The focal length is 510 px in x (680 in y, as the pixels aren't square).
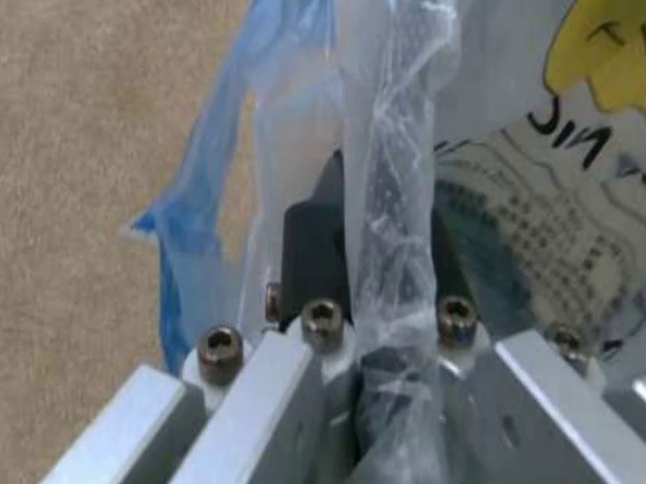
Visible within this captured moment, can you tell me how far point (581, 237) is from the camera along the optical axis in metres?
0.29

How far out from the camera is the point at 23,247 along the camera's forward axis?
389 millimetres

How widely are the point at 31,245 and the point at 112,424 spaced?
1.214 feet

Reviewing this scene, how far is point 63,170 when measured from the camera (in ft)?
1.34

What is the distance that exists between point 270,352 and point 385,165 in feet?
0.14

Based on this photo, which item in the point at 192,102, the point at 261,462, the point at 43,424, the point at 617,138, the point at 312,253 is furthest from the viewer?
the point at 192,102

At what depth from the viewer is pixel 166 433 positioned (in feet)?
0.26

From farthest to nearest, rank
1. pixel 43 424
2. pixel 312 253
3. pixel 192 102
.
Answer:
pixel 192 102
pixel 43 424
pixel 312 253

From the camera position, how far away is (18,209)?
0.39 metres

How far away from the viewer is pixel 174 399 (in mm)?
82

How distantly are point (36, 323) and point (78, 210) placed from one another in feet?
0.24

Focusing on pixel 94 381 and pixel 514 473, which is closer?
pixel 514 473

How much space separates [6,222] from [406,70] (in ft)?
1.26

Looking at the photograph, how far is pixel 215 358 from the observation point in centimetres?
9.6

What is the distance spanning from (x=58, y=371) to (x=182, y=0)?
0.27 m

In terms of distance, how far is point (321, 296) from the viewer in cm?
11.2

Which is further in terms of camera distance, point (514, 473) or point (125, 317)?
point (125, 317)

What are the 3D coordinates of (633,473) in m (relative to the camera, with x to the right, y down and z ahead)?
(0.042, 0.023, 0.070)

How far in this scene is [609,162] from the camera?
0.26 metres

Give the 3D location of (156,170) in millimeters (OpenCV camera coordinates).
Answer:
(-144, -47, 433)

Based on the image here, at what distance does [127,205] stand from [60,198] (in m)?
0.05

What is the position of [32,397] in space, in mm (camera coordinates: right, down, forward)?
(-215, 86, 372)

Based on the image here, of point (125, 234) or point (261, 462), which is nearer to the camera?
point (261, 462)
